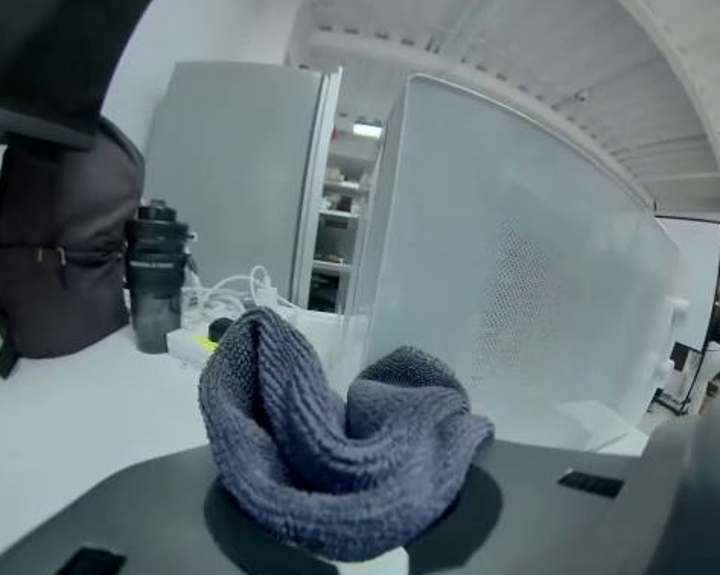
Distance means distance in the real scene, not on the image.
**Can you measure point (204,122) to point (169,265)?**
roughly 23.0 inches

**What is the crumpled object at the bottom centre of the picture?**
It is a bluish-grey cloth.

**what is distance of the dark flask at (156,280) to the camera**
About 9.3 inches.

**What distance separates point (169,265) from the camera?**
About 9.8 inches from the camera.

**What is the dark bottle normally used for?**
It is normally used for carrying and drinking water or other drinks.

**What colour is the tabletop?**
The tabletop is white.

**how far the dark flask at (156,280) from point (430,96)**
13.5 inches

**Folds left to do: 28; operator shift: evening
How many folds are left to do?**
There are 28 folds left to do.

